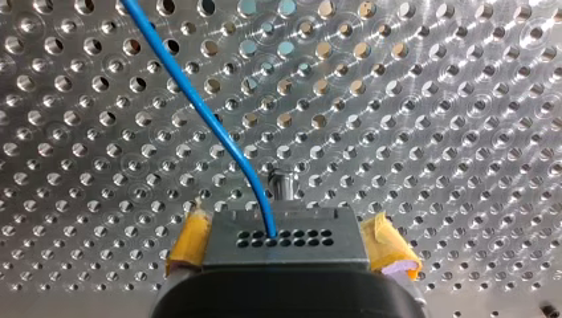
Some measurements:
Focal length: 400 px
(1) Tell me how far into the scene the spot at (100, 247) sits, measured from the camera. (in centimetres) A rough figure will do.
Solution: 27 cm
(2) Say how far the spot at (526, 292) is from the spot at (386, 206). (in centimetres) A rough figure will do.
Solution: 14 cm
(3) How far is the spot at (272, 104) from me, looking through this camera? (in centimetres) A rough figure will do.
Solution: 23 cm
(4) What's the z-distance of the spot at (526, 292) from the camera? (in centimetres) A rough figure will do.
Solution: 30 cm
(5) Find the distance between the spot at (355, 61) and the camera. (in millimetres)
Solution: 215 mm
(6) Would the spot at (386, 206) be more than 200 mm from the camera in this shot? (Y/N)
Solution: Y
